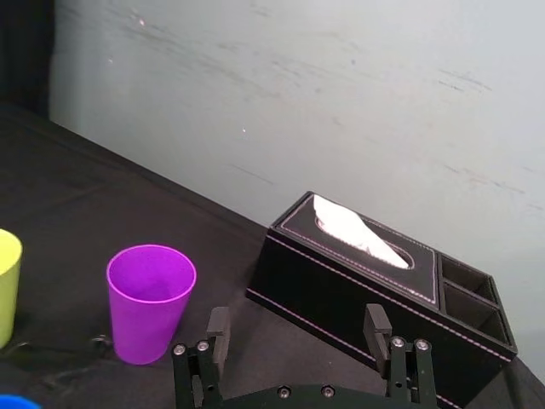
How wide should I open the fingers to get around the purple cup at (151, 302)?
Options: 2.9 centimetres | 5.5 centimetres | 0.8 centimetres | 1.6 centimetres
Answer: 5.5 centimetres
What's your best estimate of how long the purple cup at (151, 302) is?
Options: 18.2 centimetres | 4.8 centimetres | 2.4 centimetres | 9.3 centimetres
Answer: 9.3 centimetres
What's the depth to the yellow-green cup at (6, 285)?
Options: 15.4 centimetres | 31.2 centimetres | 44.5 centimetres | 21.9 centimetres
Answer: 21.9 centimetres
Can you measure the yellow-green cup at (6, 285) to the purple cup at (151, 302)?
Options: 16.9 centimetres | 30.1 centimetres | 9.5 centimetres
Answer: 9.5 centimetres
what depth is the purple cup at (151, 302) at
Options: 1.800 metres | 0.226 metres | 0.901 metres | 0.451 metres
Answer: 0.226 metres
